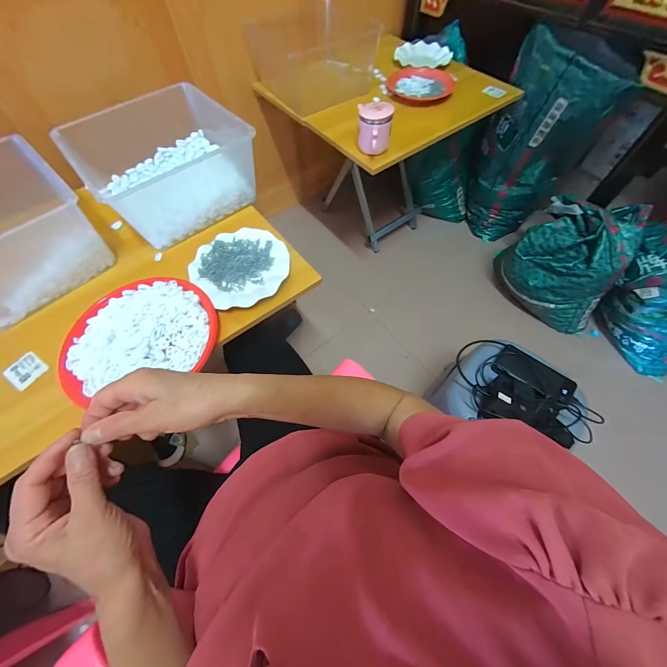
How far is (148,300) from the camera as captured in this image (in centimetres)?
48.3

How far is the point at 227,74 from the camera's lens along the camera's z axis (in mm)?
825

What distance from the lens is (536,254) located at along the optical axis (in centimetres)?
85.2

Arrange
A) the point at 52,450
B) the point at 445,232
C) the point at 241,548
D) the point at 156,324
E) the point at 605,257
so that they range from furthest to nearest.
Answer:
1. the point at 445,232
2. the point at 605,257
3. the point at 156,324
4. the point at 241,548
5. the point at 52,450

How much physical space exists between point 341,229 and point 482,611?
1344mm

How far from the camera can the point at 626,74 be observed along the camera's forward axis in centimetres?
71.0

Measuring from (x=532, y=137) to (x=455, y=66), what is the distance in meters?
0.321

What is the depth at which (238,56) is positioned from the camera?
86.1 cm

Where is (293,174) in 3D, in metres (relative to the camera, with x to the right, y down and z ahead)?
(-0.175, -0.686, 1.236)

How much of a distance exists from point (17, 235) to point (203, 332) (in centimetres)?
33.4

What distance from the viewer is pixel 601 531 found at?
131 millimetres

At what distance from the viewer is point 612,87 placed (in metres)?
0.732

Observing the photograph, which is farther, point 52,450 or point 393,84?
point 393,84

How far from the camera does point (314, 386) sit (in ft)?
1.007

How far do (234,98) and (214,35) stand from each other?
0.439 ft

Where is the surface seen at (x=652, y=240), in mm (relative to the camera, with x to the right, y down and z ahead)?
(930, -270, 835)

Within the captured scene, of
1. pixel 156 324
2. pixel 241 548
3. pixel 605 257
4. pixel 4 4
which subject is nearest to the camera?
pixel 241 548

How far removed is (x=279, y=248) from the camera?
21.56 inches

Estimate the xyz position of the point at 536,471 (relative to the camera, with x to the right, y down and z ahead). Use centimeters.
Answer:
(13.2, 9.0, 18.6)

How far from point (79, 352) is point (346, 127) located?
793 millimetres

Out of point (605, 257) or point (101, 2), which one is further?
point (605, 257)

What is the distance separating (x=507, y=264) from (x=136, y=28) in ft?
3.940

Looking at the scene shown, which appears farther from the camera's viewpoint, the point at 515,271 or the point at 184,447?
the point at 515,271
